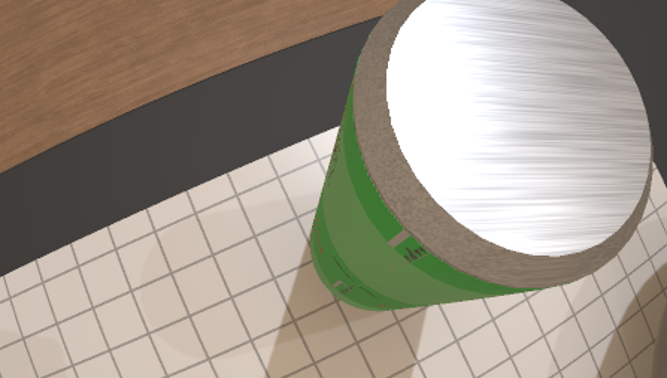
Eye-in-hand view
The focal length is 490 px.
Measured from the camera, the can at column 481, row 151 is 2.5 inches away.
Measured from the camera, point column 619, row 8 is 9.8 inches away.
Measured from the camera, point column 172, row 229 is 7.5 inches away.
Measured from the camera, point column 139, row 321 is 7.0 inches away.
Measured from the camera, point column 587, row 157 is 2.6 inches away.
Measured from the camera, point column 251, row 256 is 7.5 inches away.
